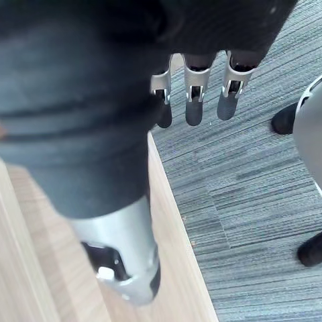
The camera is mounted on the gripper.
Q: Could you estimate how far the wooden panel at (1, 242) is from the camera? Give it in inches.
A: The depth is 9.3 inches.
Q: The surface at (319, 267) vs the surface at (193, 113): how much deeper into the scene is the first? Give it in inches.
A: by 13.8 inches
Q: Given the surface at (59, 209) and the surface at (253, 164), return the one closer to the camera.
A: The surface at (59, 209).
